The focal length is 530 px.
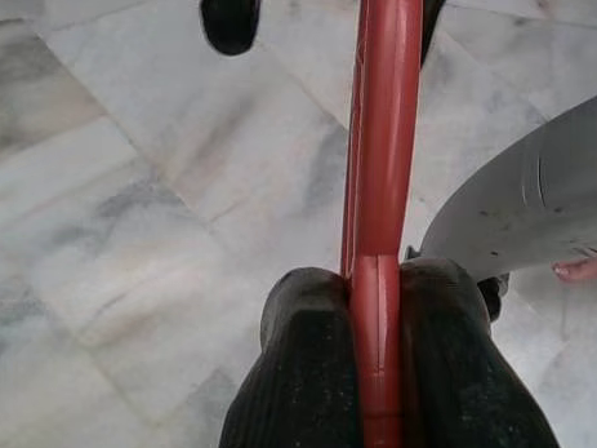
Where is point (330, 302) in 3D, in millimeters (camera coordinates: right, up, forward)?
(5, -12, 77)

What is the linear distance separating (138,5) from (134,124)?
278 millimetres

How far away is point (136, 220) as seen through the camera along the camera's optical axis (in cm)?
93.7

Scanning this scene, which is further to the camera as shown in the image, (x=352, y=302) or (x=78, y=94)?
(x=78, y=94)

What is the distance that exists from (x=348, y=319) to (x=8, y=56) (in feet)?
3.944

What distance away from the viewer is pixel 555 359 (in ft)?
2.732

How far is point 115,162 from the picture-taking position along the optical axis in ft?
3.219

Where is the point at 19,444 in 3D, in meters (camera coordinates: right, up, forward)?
(-0.429, -0.341, 0.805)

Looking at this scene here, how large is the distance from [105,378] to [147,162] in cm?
38.8

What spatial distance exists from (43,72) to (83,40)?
0.101m

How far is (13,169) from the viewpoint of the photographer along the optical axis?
38.76 inches

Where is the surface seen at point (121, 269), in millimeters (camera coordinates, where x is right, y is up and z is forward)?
(-300, -78, 904)

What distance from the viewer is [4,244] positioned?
933mm

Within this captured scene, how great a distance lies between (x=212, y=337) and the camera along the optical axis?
852 millimetres

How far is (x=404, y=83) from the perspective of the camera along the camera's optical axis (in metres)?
0.082

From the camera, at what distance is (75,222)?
0.941m

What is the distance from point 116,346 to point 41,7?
28.65 inches

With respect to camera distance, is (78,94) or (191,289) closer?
(191,289)

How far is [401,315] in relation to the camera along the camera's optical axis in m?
0.076

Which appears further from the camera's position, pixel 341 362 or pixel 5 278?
pixel 5 278

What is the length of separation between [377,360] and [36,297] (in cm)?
94.1

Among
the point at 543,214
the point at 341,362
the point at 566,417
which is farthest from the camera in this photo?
the point at 566,417

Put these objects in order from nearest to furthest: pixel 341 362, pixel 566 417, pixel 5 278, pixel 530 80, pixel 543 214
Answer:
pixel 341 362 < pixel 543 214 < pixel 566 417 < pixel 5 278 < pixel 530 80
